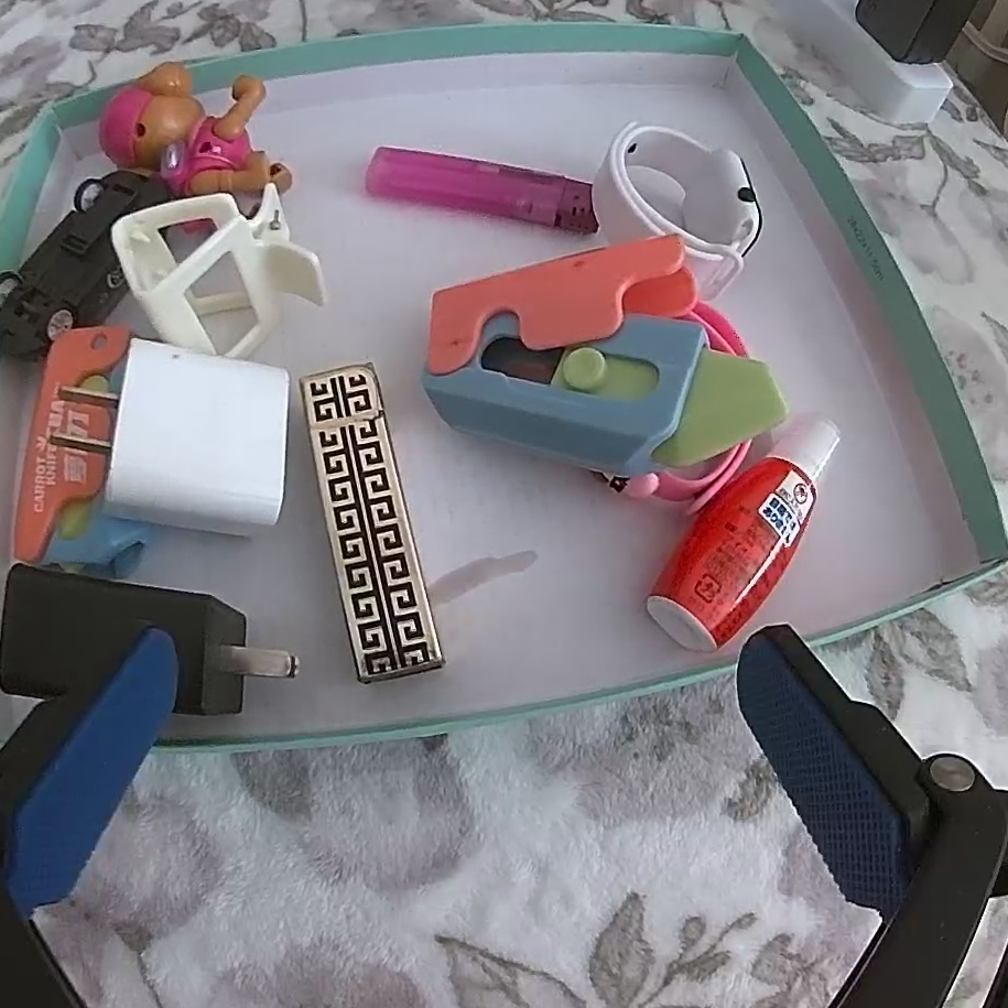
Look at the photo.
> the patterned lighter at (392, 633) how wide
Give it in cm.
1.9 cm wide.
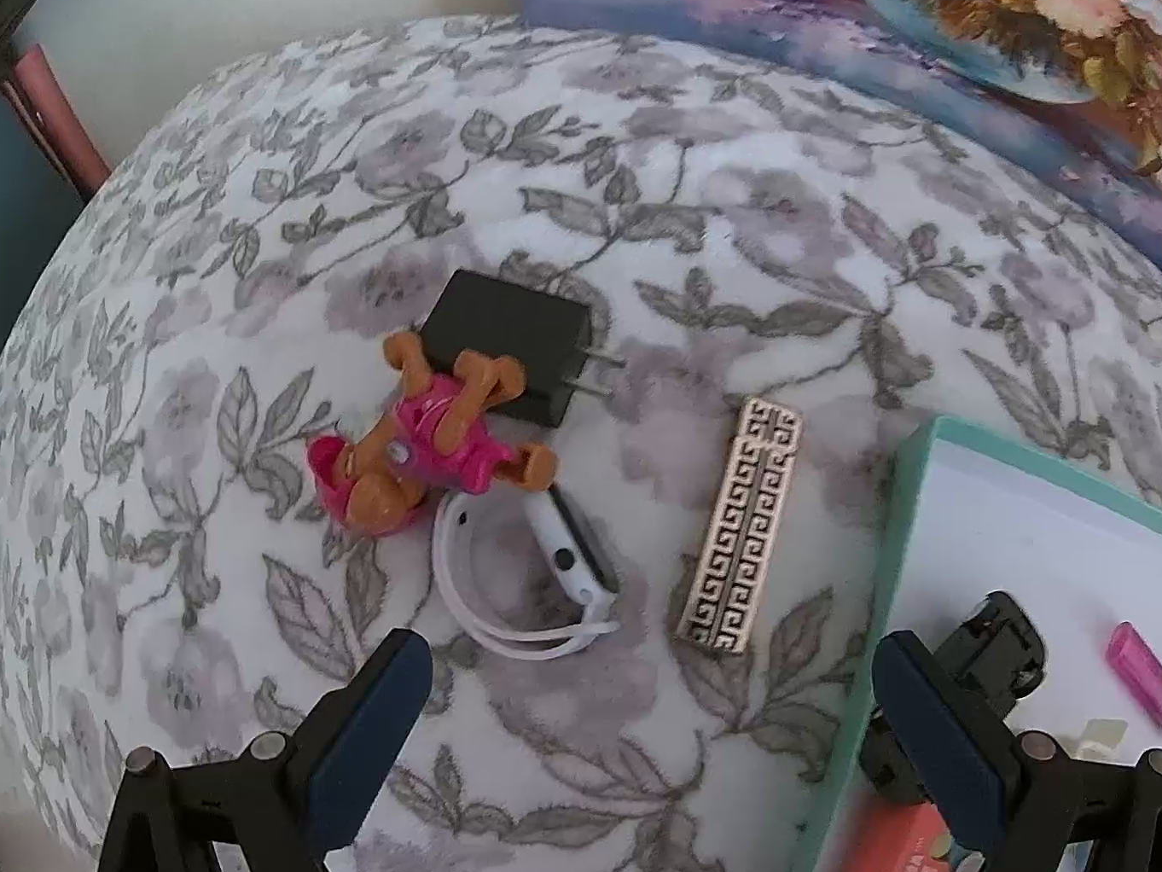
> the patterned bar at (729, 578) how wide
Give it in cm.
2.0 cm wide.
